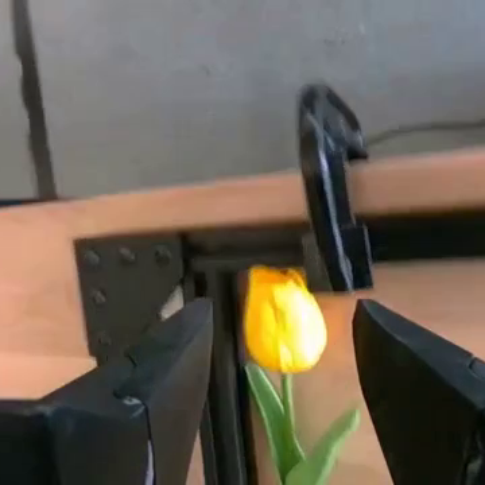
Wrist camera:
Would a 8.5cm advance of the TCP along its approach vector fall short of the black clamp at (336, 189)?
no
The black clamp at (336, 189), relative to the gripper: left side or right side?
right
